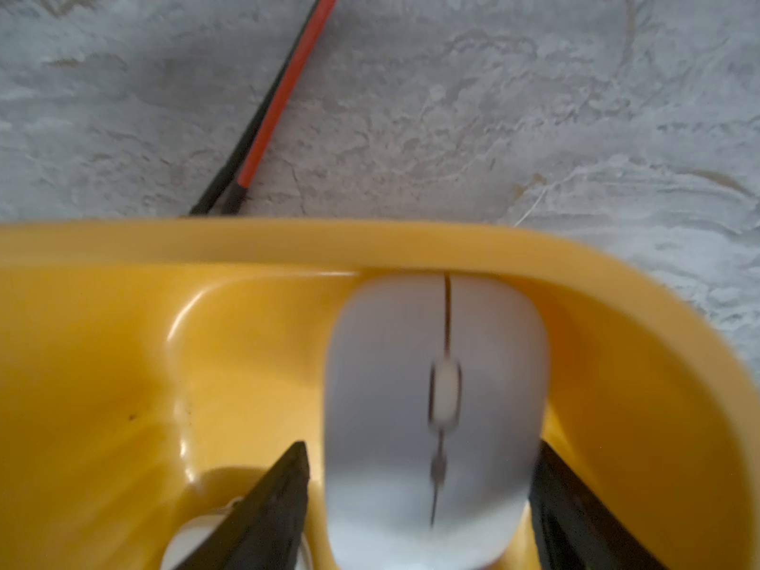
Estimate the left/right move needed to align the gripper with the white mouse at [437, 369]. 0.003 meters to the right.
Going by the picture from the wrist, should the gripper shift up or shift down to point at the white mouse at [437, 369]? Up.
